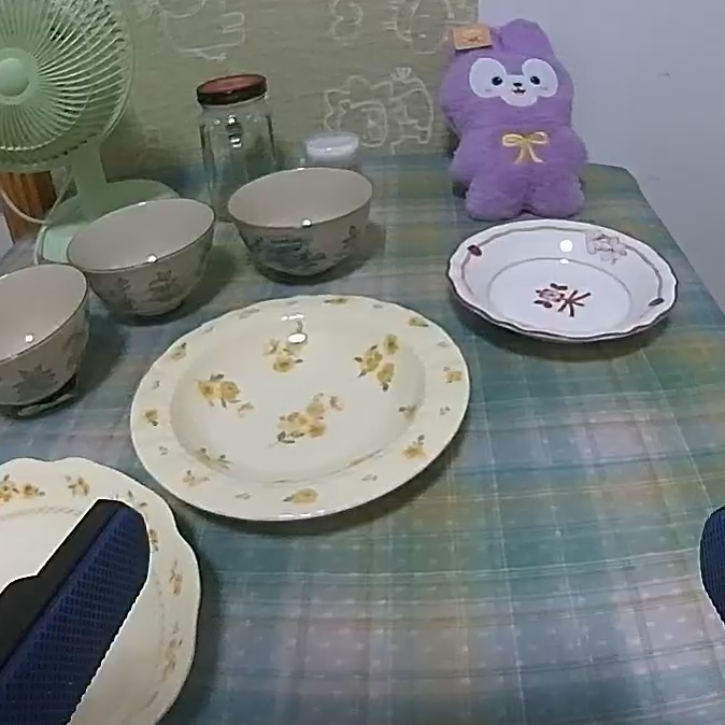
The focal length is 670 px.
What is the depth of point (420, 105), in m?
0.74
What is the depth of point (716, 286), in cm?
87.3
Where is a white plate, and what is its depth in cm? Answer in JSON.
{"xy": [295, 407], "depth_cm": 41.6}
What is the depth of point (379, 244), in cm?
60.6
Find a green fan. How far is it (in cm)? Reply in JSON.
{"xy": [26, 62], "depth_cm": 45.4}
